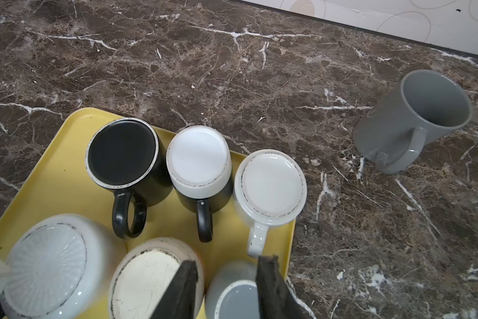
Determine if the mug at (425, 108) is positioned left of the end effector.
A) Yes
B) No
B

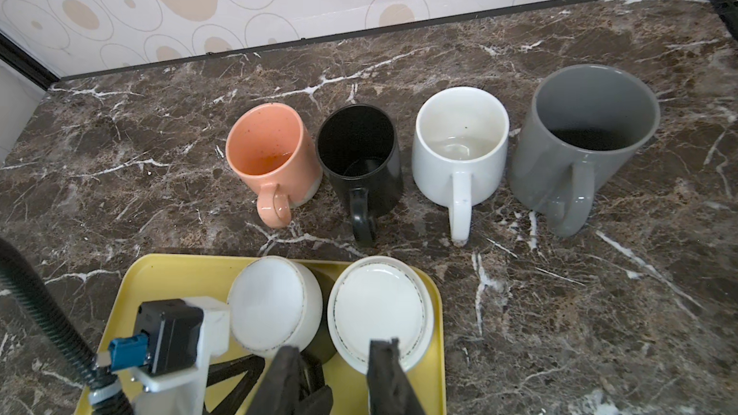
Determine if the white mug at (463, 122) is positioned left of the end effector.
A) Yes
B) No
B

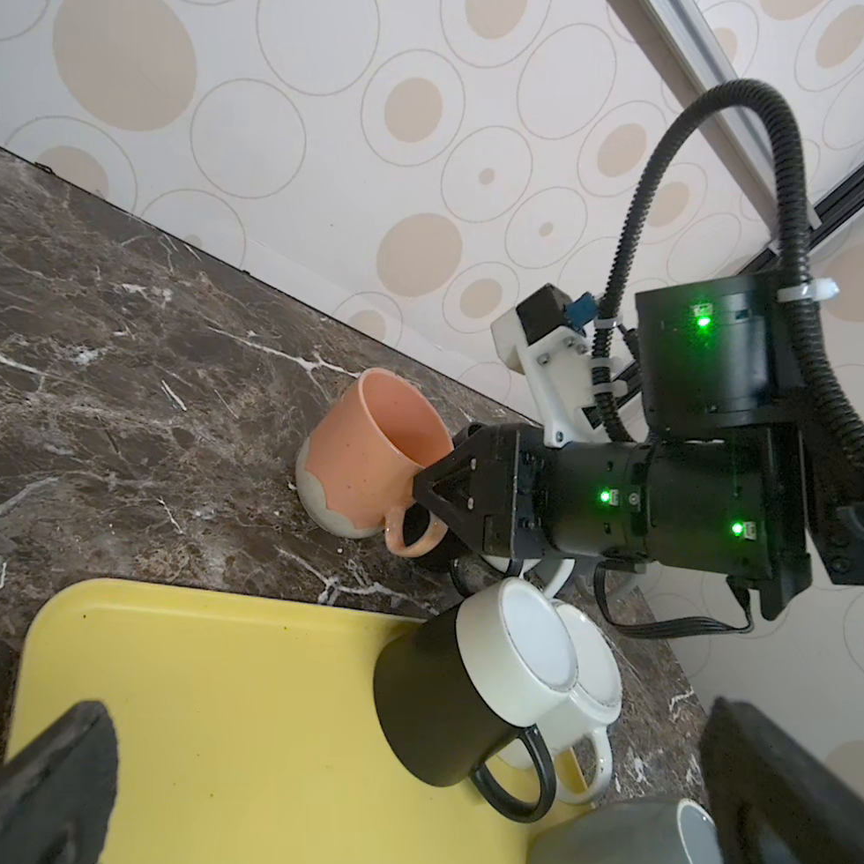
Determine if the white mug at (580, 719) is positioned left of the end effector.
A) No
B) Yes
A

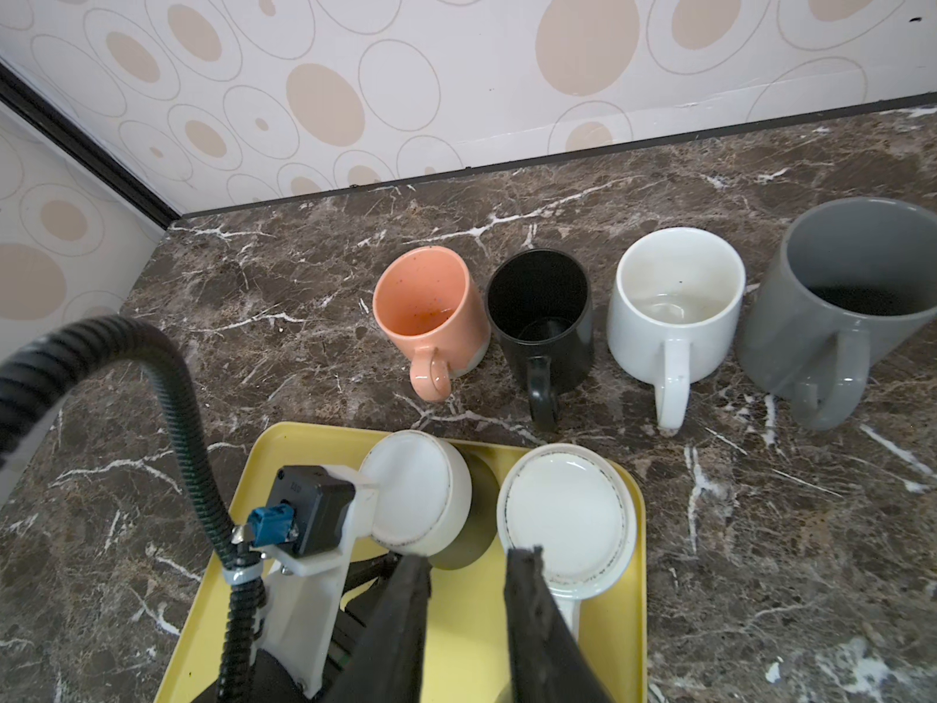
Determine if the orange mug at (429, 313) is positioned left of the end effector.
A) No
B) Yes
B

